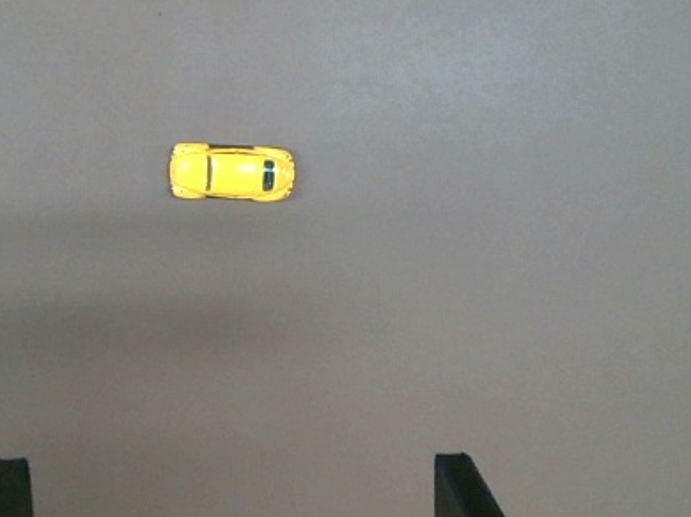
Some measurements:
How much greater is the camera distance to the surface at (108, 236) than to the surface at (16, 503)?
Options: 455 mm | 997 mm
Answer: 455 mm
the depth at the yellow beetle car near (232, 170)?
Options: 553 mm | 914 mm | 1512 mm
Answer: 553 mm
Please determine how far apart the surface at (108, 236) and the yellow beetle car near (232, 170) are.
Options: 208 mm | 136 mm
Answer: 136 mm
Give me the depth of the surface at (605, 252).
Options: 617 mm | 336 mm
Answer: 617 mm
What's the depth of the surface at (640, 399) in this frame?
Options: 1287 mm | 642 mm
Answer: 642 mm
